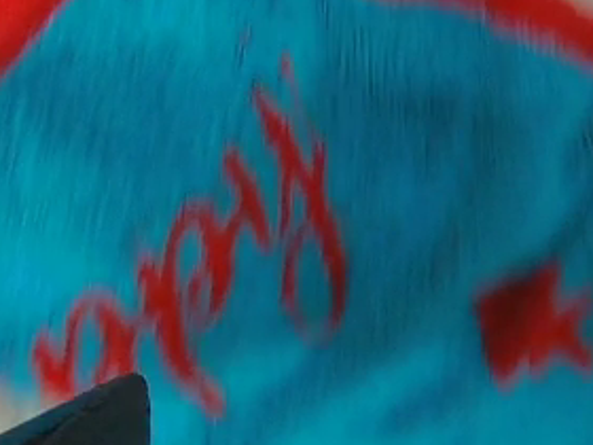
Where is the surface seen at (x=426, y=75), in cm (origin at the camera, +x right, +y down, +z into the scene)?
(2.3, -2.6, 14.7)

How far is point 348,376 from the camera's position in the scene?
0.570ft

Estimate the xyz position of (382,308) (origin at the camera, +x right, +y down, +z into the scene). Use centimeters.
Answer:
(1.7, 1.7, 16.7)

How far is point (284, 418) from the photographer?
180 millimetres

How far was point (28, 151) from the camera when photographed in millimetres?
162

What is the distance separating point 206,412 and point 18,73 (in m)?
0.075

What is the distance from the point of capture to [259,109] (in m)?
0.168

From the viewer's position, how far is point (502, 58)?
0.454ft

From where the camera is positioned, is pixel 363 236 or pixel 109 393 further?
pixel 363 236

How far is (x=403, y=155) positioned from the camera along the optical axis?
15.6cm

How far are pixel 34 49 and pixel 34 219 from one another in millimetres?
31

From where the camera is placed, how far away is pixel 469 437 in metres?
0.178

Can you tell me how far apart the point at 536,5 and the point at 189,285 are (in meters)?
0.084

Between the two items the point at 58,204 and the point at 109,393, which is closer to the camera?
the point at 109,393

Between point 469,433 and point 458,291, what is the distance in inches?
1.46

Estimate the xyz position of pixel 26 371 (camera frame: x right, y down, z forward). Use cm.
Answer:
(-5.2, 2.9, 16.8)

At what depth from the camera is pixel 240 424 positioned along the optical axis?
0.180 metres

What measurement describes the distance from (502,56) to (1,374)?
0.112 meters

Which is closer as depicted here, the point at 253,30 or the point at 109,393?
the point at 109,393

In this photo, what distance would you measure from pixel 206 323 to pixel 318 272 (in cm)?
2.5

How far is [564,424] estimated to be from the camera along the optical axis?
0.172 metres
